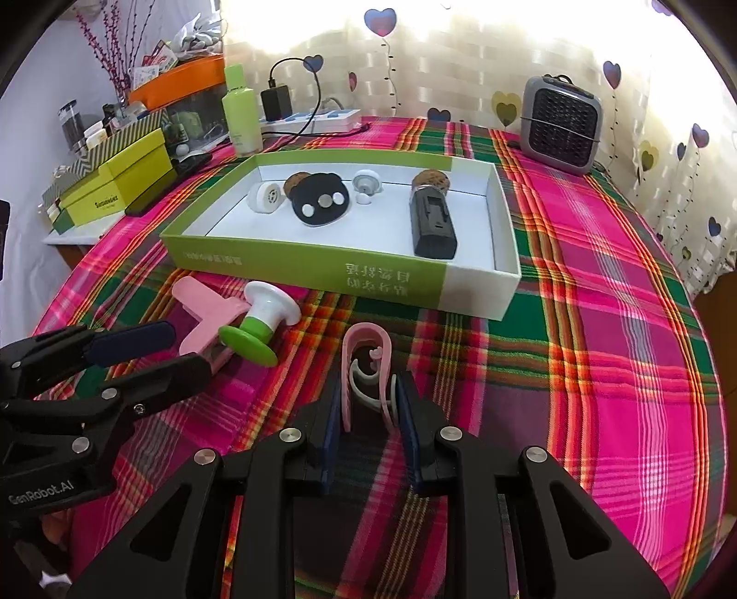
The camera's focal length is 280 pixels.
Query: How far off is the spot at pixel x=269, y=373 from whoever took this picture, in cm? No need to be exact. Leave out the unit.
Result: 14
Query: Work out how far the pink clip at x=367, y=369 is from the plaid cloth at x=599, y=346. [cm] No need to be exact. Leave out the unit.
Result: 14
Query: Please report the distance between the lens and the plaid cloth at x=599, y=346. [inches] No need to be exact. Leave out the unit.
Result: 5
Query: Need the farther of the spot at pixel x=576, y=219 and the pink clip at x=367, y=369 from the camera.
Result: spot at pixel x=576, y=219
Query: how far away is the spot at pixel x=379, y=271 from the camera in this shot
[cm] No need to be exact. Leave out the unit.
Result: 14
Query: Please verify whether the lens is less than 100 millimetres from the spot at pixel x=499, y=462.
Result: yes
